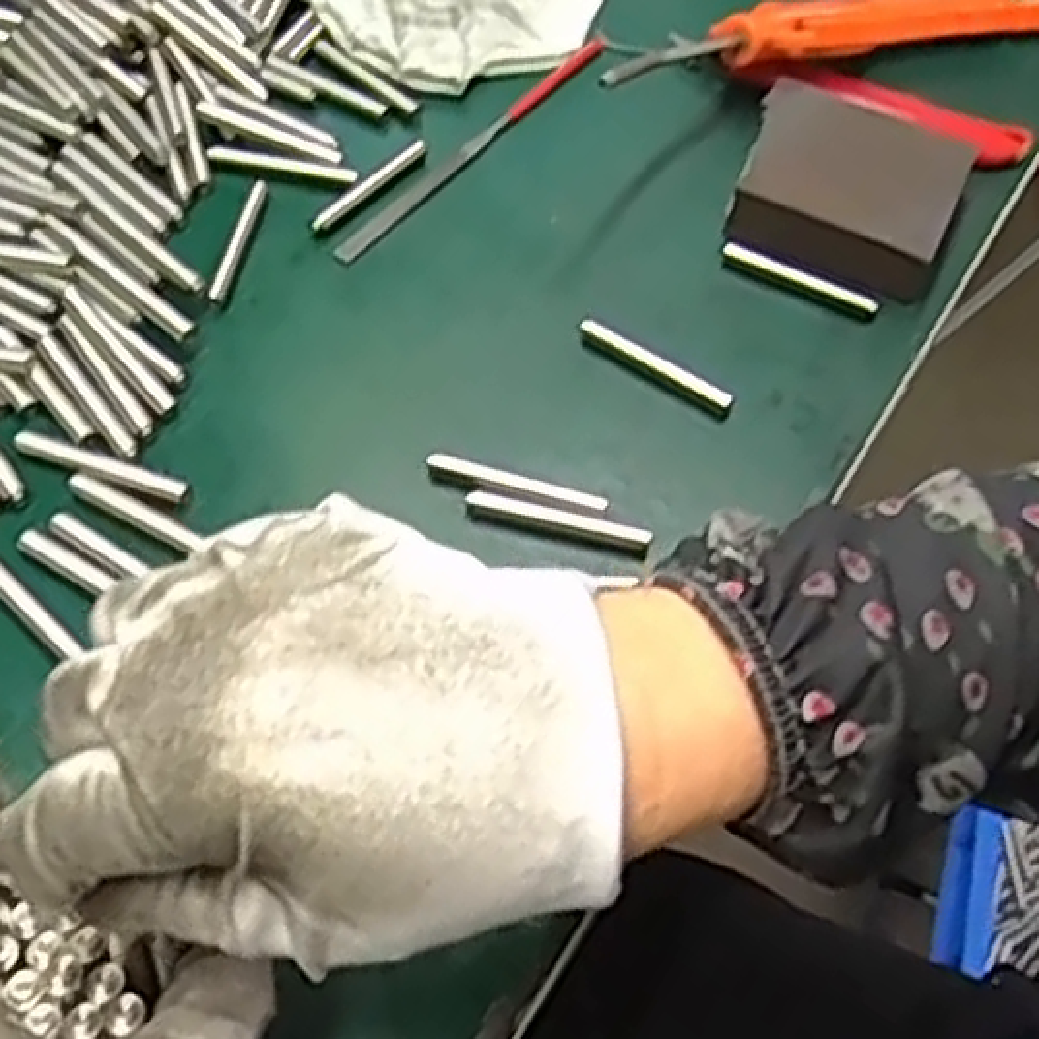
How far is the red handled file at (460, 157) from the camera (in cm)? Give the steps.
Endpoints: (337, 261), (606, 39)
Real size ~ 13.7 cm
Size in pixels = sqrt((606 - 337)**2 + (261 - 39)**2) = 349 px
Focal length ~ 1290 px
Depth = focal length * real size / size in pixels = 1290 * 13.7 / 349 = 50.6 cm
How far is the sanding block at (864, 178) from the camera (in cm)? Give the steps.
Endpoints: (748, 151), (951, 229)
Real size ~ 8.2 cm
Size in pixels = sqrt((951 - 748)**2 + (229 - 151)**2) = 217 px
Depth = focal length * real size / size in pixels = 1290 * 8.2 / 217 = 48.7 cm
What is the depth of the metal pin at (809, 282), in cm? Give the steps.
Endpoints: (721, 251), (877, 314)
Real size ~ 6.1 cm
Size in pixels = sqrt((877 - 721)**2 + (314 - 251)**2) = 168 px
Depth = focal length * real size / size in pixels = 1290 * 6.1 / 168 = 46.8 cm
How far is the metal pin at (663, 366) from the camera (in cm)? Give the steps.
Endpoints: (578, 324), (731, 411)
Real size ~ 6.0 cm
Size in pixels = sqrt((731 - 578)**2 + (411 - 324)**2) = 176 px
Depth = focal length * real size / size in pixels = 1290 * 6.0 / 176 = 44.0 cm
